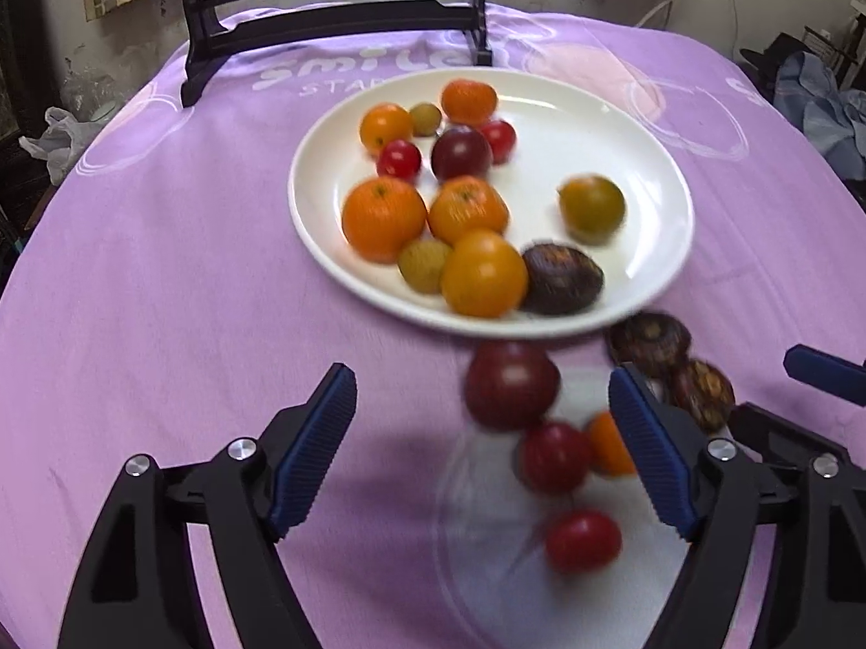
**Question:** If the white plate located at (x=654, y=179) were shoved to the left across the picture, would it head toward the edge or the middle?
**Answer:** The middle.

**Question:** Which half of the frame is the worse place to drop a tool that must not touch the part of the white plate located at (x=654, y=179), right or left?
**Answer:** Right.

